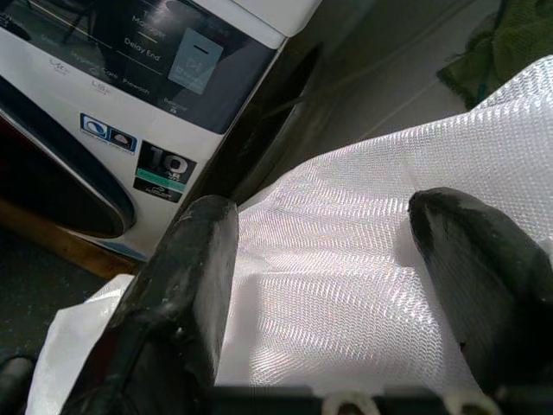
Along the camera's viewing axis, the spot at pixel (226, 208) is 86 mm out.
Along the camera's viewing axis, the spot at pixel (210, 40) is 204 mm out.
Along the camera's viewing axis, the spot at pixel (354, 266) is 121 mm out.
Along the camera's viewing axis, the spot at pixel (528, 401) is 56 mm out.
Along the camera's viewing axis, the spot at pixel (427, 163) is 112 mm out.
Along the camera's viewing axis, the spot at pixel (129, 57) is 220 mm out.
